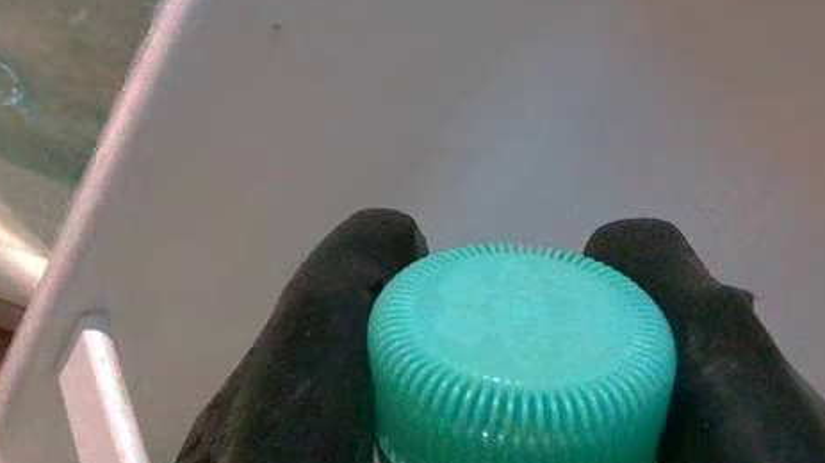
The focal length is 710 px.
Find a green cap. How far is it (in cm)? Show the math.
Position in the image: (522, 362)
Endpoints: (376, 396), (669, 396)
Size in the image = 669 − 376 = 293 px
Actual size ≈ 2.7 cm
Distance = focal length × actual size / size in the image = 710 × 2.7 / 293 = 6.5 cm
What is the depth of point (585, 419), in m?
0.060
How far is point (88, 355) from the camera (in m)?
0.182
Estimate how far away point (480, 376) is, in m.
0.062
